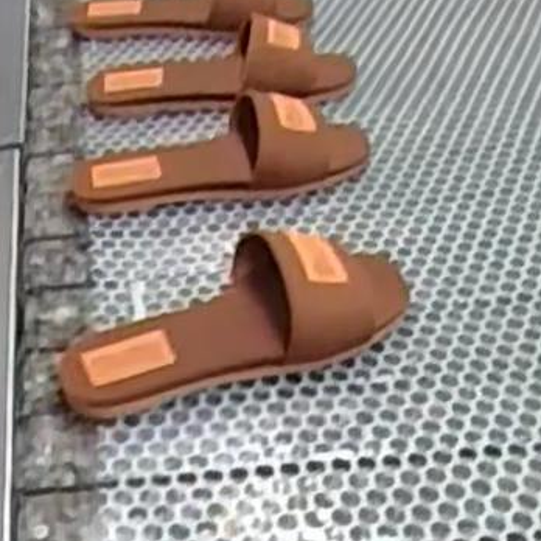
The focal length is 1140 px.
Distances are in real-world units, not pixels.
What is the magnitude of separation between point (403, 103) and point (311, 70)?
4.19 inches

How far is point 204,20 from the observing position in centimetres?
118.7

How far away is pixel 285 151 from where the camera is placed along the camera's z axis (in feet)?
3.032

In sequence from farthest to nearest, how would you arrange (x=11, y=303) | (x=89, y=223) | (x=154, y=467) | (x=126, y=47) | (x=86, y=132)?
(x=126, y=47) → (x=86, y=132) → (x=89, y=223) → (x=11, y=303) → (x=154, y=467)

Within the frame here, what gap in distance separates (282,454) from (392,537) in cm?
8.7

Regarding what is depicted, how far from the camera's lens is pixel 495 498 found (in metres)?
0.683

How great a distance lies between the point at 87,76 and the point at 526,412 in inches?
23.00

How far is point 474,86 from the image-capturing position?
115.9 cm

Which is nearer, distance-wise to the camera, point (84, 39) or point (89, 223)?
point (89, 223)

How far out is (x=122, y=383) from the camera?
0.728 meters

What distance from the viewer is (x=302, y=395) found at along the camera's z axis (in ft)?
2.446

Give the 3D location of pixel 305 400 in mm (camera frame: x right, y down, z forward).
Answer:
(22, 83, 743)

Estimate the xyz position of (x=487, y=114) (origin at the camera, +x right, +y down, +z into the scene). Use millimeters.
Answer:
(203, -148, 1090)

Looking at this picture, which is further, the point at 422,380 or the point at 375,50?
the point at 375,50

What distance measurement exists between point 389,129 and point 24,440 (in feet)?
1.583

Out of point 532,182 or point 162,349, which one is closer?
point 162,349

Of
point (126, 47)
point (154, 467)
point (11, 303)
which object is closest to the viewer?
point (154, 467)

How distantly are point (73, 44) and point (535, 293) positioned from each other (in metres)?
0.590

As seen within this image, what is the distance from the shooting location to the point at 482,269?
2.802 feet

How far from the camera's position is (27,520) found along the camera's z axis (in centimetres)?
66.1

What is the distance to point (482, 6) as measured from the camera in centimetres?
131.7

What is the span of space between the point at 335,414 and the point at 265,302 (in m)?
0.090

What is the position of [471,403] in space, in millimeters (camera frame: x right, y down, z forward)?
(127, 84, 743)
